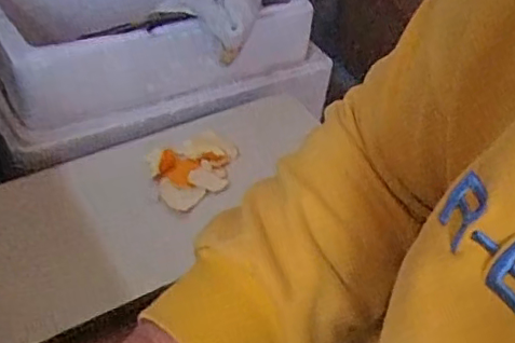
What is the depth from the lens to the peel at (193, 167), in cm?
74.8
